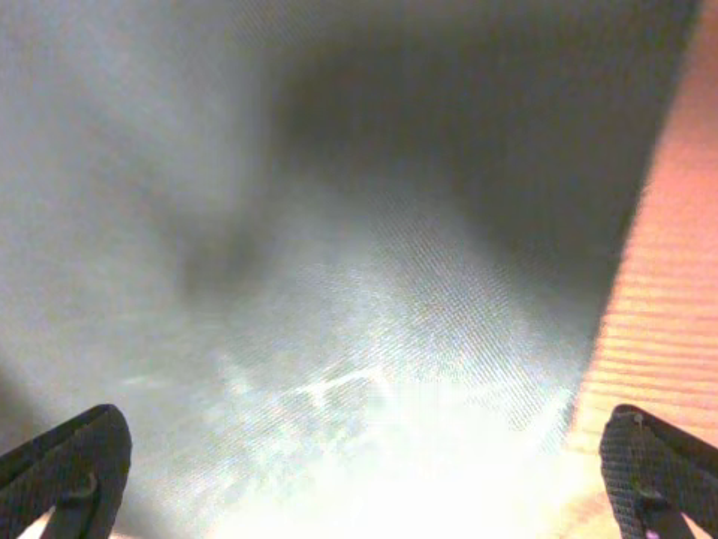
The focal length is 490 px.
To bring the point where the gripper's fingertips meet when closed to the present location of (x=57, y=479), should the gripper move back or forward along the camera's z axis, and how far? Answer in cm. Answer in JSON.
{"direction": "back", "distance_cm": 2.1}

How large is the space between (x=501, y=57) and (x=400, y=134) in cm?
4.4

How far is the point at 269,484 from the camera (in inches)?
9.32

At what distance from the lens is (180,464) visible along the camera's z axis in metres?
0.242

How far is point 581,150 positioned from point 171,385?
20.2 centimetres

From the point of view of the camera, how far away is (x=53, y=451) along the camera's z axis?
7.3 cm

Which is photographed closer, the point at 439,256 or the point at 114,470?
the point at 114,470

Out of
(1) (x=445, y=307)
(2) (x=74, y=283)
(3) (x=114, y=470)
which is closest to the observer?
(3) (x=114, y=470)

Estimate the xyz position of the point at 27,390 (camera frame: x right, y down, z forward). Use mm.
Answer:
(-167, 61, 244)

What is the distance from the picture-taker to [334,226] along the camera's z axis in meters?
0.195

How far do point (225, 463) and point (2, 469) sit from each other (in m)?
0.183

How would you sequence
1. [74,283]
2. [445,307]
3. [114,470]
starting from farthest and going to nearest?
1. [74,283]
2. [445,307]
3. [114,470]

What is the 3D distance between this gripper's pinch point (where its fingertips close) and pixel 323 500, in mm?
160

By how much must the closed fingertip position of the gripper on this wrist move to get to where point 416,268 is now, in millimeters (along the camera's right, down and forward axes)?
(22, -35, 99)

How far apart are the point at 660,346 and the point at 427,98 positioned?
0.132 metres

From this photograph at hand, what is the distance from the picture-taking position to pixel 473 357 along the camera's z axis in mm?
201

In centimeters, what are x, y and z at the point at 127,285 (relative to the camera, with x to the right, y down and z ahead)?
(-10.3, 0.7, 21.8)

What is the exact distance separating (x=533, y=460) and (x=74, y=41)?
257 mm

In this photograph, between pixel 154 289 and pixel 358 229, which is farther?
pixel 154 289

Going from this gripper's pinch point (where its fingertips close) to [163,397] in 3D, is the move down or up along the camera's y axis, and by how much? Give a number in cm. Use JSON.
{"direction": "down", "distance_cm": 2.7}

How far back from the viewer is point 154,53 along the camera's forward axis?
18.7 centimetres

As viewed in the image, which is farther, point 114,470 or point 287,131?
point 287,131

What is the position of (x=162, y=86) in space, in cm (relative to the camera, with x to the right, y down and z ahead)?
(-7.7, -7.2, 19.0)

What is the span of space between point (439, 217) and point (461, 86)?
0.048 m

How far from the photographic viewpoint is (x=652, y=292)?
7.16 inches

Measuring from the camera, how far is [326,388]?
21.6 cm

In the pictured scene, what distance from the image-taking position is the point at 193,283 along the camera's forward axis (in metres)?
0.212
